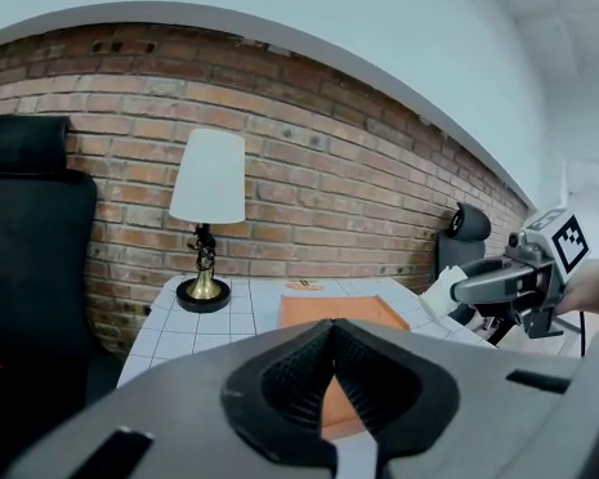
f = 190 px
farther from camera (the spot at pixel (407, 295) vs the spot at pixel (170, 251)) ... spot at pixel (407, 295)
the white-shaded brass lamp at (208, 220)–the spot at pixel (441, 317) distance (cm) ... 39.5
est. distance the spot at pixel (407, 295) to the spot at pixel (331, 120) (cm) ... 67.2
